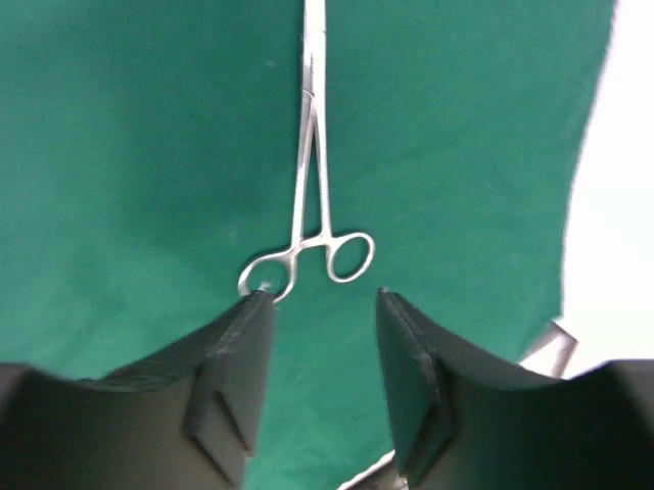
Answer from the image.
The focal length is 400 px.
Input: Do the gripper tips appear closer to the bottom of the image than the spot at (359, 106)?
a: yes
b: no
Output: a
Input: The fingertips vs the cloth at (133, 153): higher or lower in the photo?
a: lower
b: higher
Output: a
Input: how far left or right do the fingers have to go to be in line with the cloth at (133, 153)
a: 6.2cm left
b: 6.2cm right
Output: a
